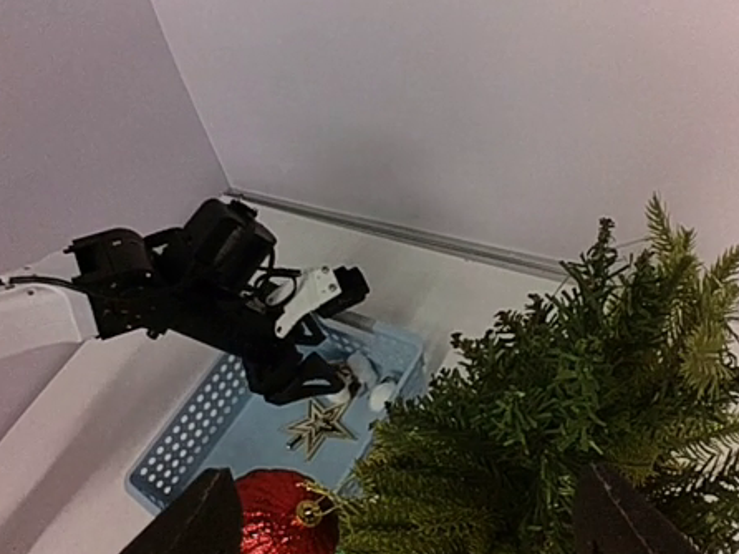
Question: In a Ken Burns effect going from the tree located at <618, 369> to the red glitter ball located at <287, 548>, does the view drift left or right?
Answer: left

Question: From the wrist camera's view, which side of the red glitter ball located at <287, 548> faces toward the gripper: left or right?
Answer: right

